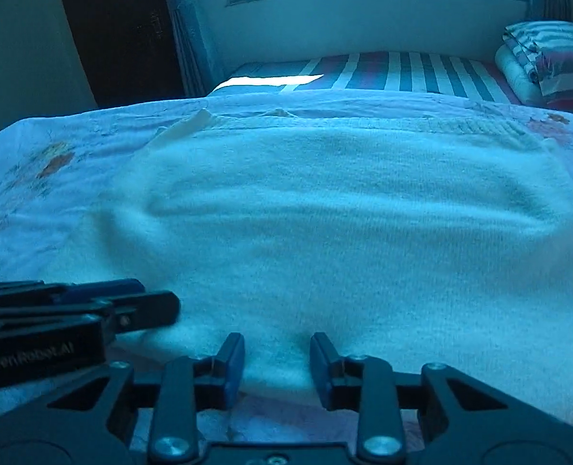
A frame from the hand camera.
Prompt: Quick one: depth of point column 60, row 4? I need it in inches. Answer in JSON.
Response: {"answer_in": 70.6}

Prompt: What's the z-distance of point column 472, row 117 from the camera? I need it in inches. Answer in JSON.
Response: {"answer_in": 13.1}

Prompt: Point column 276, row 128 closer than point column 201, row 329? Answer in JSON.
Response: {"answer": false}

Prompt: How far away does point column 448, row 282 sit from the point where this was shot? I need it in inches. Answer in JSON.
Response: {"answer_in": 6.9}

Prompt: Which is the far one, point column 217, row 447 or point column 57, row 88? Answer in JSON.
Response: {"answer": "point column 57, row 88"}

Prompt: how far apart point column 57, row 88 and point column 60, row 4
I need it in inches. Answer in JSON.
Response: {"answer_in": 25.9}

